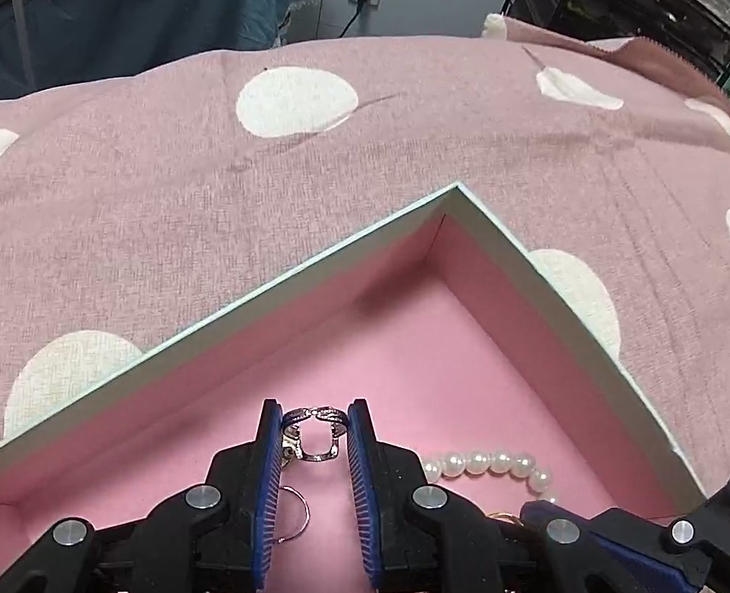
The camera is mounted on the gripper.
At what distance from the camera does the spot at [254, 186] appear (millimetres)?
190 mm.

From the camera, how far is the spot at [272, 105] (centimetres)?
23 cm.

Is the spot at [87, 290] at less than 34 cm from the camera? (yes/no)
Yes.

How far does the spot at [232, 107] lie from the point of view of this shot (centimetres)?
22 cm.

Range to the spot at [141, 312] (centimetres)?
16 cm.

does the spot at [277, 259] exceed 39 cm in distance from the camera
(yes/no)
No.

